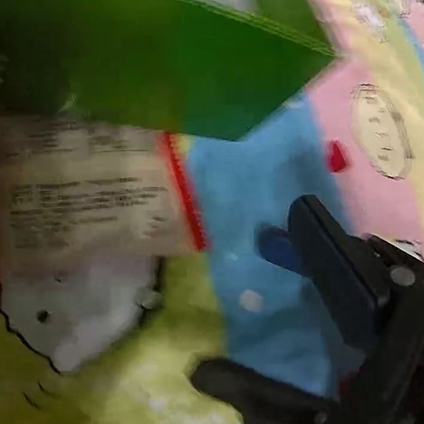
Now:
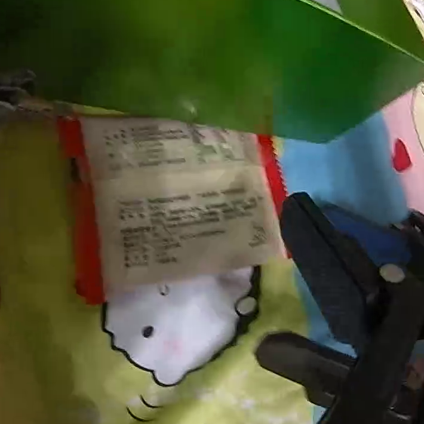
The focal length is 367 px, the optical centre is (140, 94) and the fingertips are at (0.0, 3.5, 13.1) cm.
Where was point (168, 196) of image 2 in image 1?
[58, 182]
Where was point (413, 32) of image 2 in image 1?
[315, 26]
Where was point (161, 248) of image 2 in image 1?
[50, 231]
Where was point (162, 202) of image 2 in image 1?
[52, 187]
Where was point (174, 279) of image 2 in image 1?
[68, 265]
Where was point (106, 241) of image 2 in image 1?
out of view
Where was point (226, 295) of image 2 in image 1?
[123, 285]
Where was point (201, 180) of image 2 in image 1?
[91, 168]
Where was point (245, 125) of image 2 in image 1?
[153, 122]
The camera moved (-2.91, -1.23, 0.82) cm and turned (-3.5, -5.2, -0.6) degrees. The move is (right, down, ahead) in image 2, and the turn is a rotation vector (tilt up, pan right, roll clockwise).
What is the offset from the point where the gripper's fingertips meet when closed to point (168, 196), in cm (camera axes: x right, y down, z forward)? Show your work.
Match in image 1: (58, 182)
Lens distortion: small
Without the rotation = (58, 182) rotated by (3.5, 5.2, 0.6) degrees = (92, 157)
Parallax in x = 92 - 168 = -76 px
Pixels from centre = 92 - 140 = -48 px
Depth = (focal length * move right - pixels from centre * move ahead) / parallax = (367 * (-2.91) - (-48) * 0.82) / (-76) = (-1067.97 - (-39.36)) / (-76) = -1028.61 / (-76) = 13.5 cm
Right of the camera = (x - centre x) * depth / focal length = (168 - 140) * 13.5 / 367 = 1.0 cm
Down from the camera = (y - centre y) * depth / focal length = (196 - 94) * 13.5 / 367 = 3.8 cm
From the fingertips = (right, down, depth) - fingertips = (1.0, 3.8, 13.5) - (0.0, 3.5, 13.1) = (1.0, 0.3, 0.4) cm
Between the fingers? yes
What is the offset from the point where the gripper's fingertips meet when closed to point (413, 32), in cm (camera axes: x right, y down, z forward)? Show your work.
Match in image 1: (315, 26)
Lens distortion: too large to triangulate
Depth ~ 12.9 cm
Right of the camera ~ 12.2 cm
Down from the camera ~ -2.8 cm
From the fingertips = (right, down, depth) - fingertips = (12.2, -2.8, 12.9) - (0.0, 3.5, 13.1) = (12.2, -6.3, -0.2) cm
Between the fingers? no
